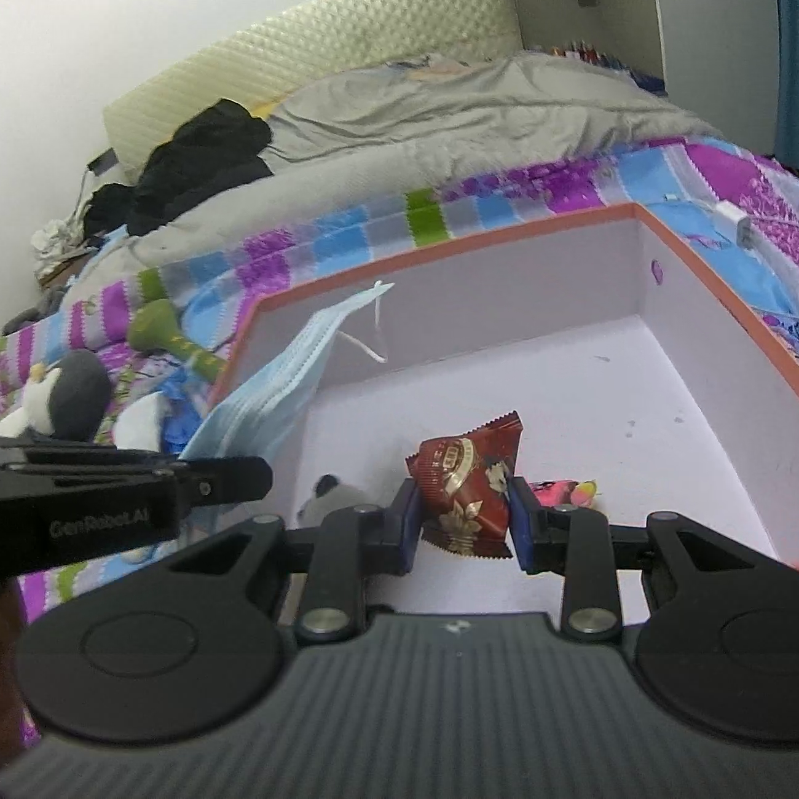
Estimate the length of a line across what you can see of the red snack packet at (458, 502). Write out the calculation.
Physical size: about 3.9 cm
Opposite edges: (453, 553), (466, 432)
Apparent size = sqrt((466 - 453)^2 + (553 - 432)^2) = 122 px
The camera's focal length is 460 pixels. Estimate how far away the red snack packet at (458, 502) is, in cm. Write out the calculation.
Distance = focal length * physical size / apparent size = 460 * 3.9 / 122 = 14.7 cm
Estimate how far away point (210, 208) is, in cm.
72.4
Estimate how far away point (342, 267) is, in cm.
58.5
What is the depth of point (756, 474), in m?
0.240
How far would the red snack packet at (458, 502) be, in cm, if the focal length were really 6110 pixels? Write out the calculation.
Distance = focal length * physical size / apparent size = 6110 * 3.9 / 122 = 195.3 cm
